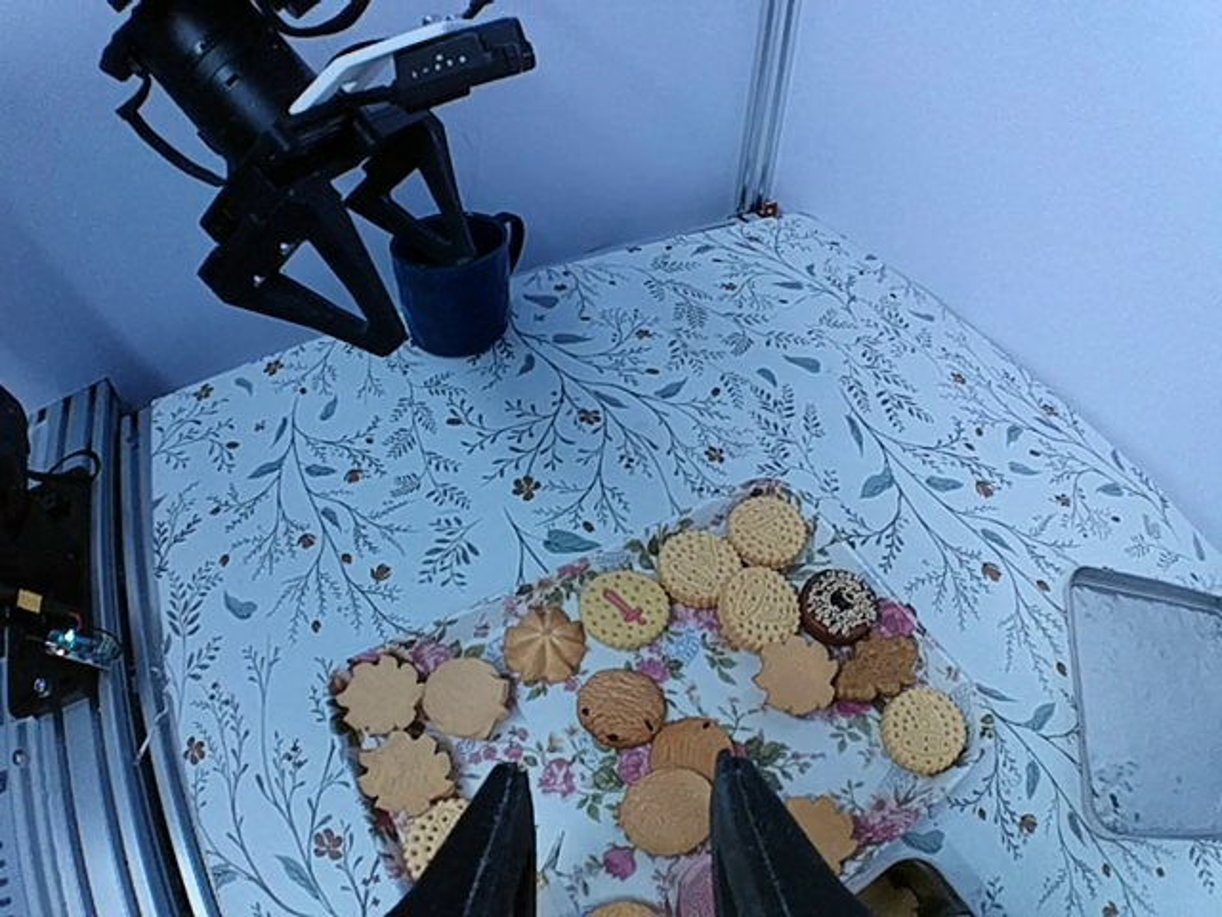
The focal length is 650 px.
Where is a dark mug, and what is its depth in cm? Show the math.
Location: (455, 304)
Edges: (399, 289), (508, 283)
Apparent size = sqrt((508 - 399)^2 + (289 - 283)^2) = 109 px
Physical size ≈ 8.1 cm
Depth = focal length * physical size / apparent size = 650 * 8.1 / 109 = 48.3 cm
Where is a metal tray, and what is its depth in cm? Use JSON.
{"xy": [1142, 635], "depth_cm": 32.4}
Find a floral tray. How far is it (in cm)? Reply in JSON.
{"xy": [821, 753], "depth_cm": 28.8}
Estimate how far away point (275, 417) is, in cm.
43.9
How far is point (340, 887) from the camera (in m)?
0.234
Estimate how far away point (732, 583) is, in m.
0.332
